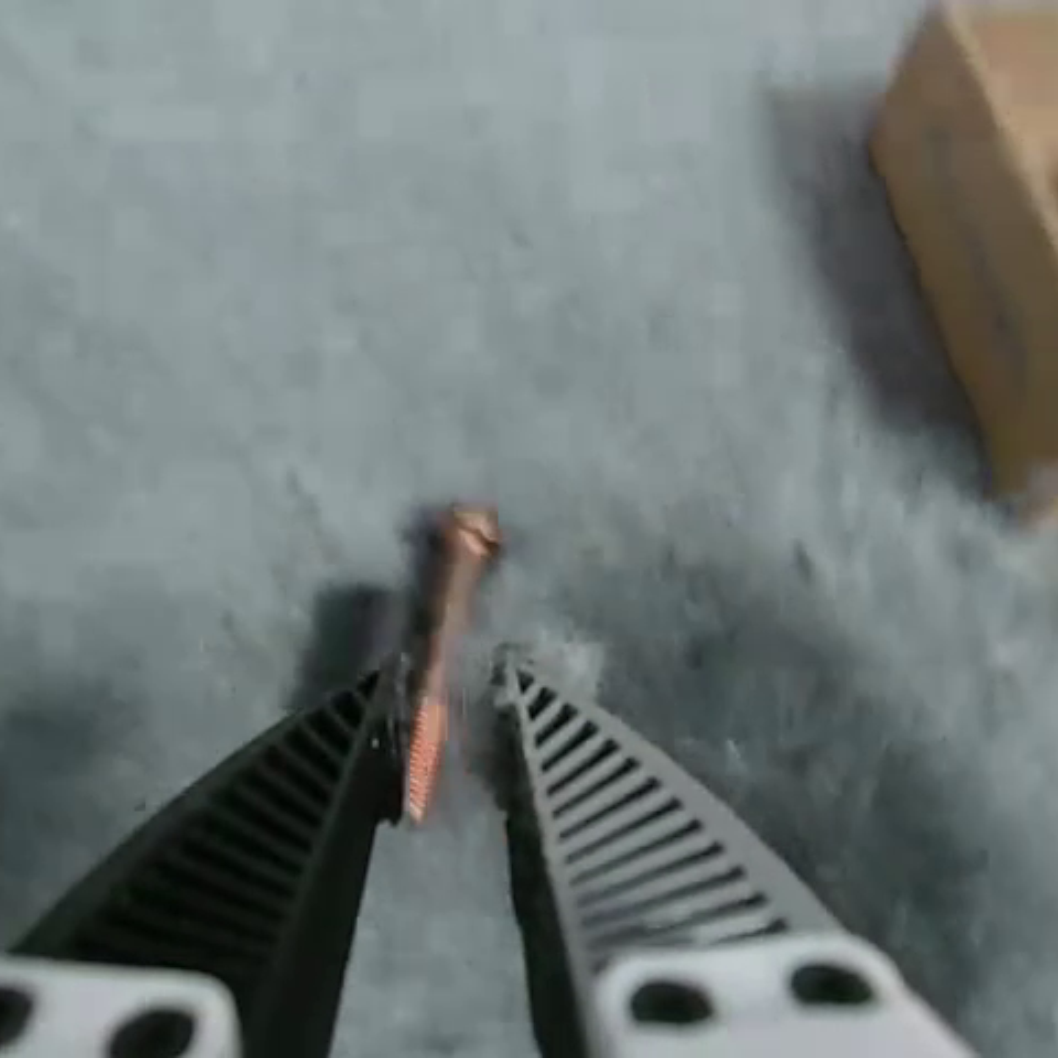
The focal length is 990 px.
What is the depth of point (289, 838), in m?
0.097
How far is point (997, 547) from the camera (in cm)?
25.1
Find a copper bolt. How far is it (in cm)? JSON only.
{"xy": [470, 538], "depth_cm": 23.3}
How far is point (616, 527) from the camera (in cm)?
24.9
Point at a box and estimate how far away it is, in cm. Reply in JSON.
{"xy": [999, 100], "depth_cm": 25.8}
